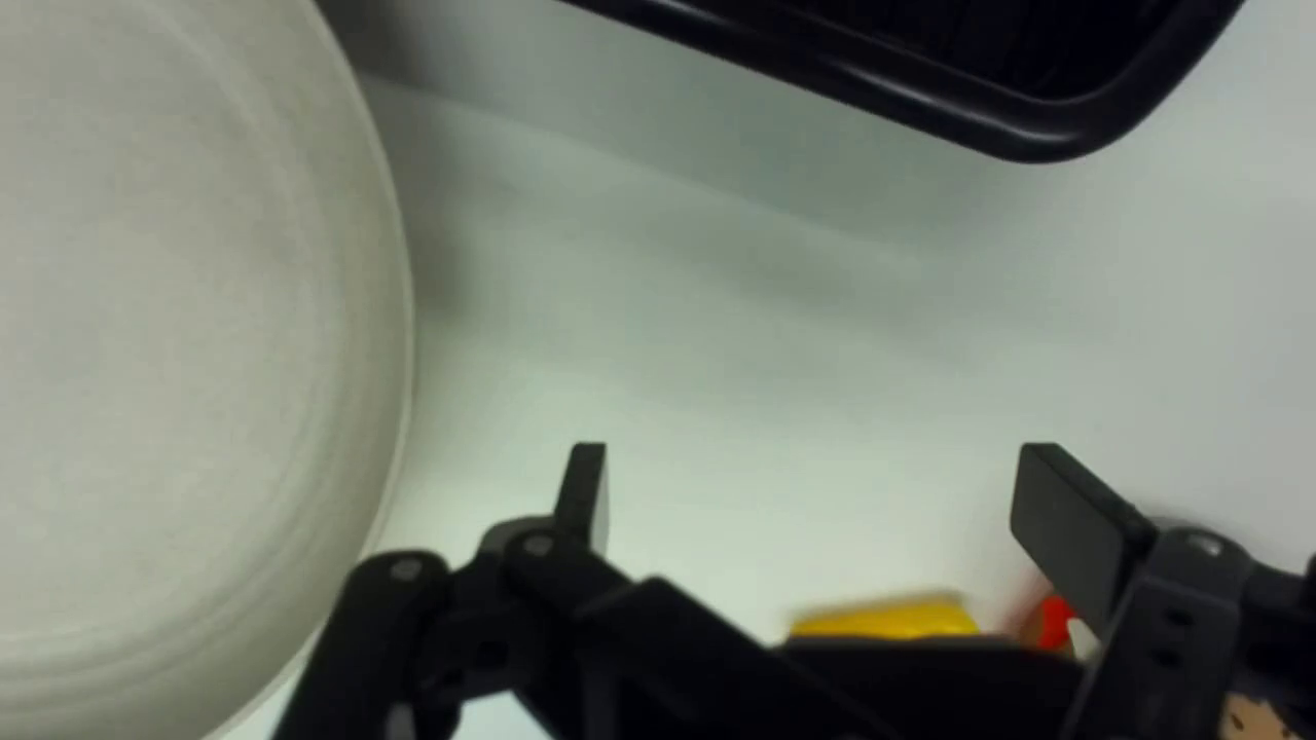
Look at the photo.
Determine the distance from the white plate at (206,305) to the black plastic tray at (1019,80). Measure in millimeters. about 213 mm
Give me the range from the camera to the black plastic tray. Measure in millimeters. about 188 mm
